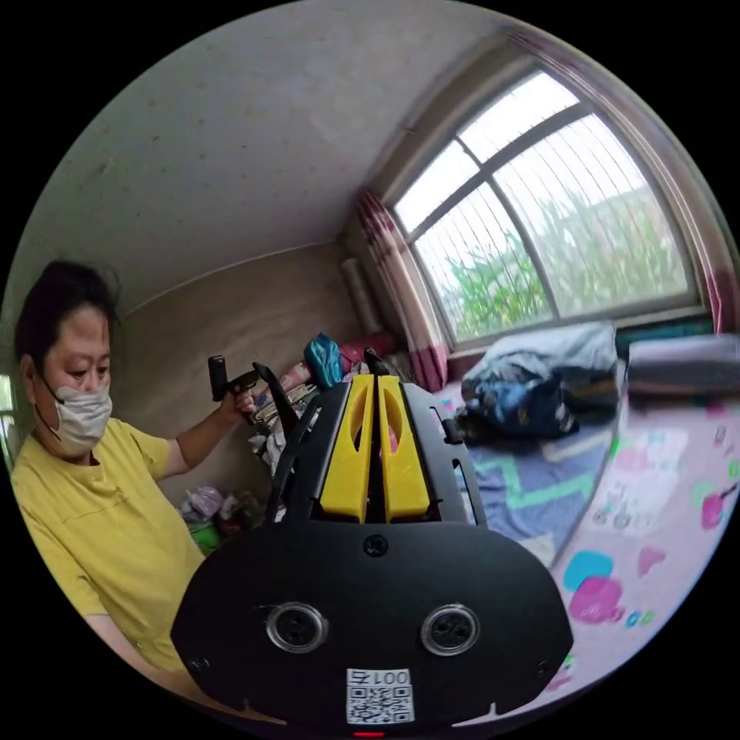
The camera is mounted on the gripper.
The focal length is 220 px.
What distance separates pixel (533,409) from the camera, in metres? Just the number. 0.78
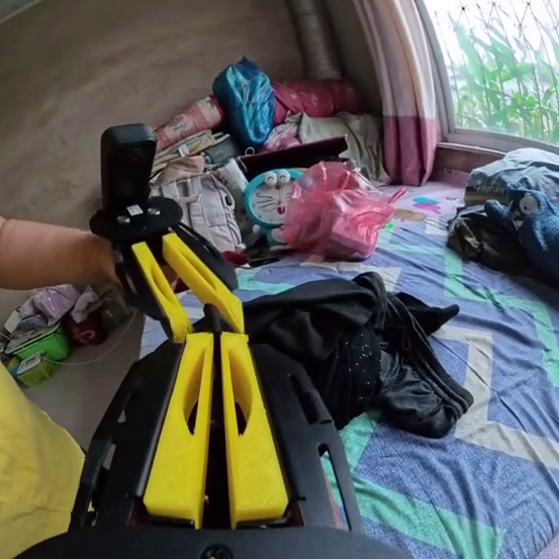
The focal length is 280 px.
What distance separates pixel (86,130) from the camera, in metres? Just the number. 1.72
